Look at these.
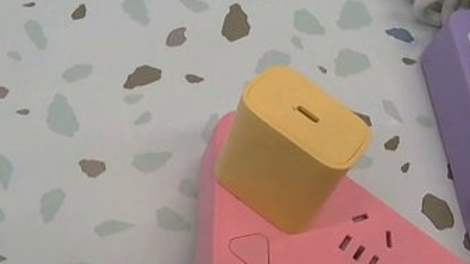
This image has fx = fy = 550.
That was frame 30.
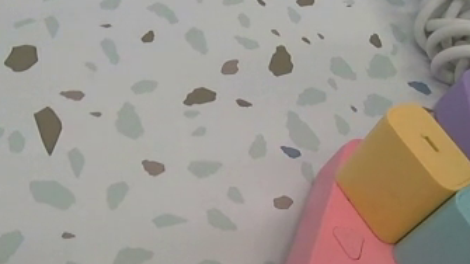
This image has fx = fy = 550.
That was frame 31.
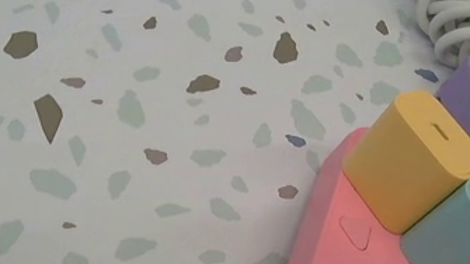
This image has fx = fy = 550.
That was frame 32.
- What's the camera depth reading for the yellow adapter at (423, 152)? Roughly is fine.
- 20 centimetres
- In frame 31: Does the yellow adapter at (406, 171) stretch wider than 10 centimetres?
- no
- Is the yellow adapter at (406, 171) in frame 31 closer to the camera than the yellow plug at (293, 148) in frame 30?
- no
